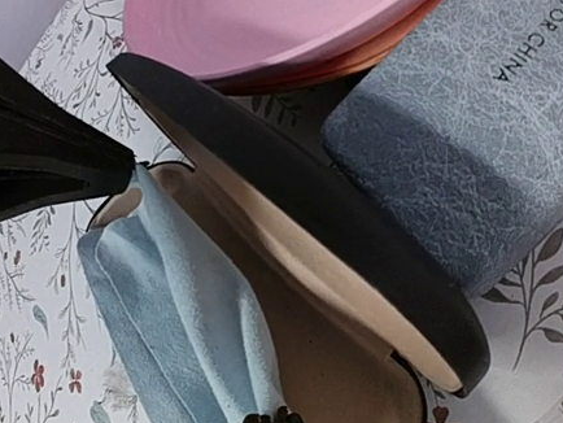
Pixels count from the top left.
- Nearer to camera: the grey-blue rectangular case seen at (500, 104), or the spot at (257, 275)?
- The grey-blue rectangular case seen at (500, 104)
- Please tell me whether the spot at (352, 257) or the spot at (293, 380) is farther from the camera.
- The spot at (293, 380)
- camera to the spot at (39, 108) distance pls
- Approx. 12.3 cm
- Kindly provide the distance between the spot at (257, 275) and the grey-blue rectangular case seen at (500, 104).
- Approx. 9.4 cm
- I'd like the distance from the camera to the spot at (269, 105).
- Approx. 18.7 cm
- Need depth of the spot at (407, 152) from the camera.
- Approx. 10.9 cm
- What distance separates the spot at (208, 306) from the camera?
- Approx. 12.0 cm
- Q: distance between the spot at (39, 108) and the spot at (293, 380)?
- Approx. 11.5 cm
